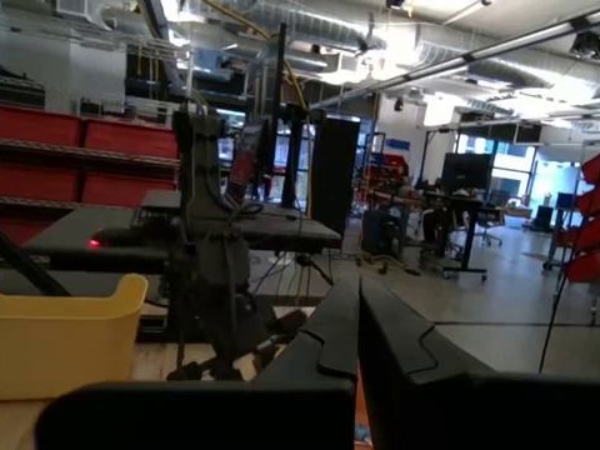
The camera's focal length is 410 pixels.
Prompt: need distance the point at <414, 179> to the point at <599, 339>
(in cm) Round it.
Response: About 304 cm

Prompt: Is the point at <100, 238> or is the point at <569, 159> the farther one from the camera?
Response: The point at <569, 159>

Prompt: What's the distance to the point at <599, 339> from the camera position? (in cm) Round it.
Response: About 318 cm

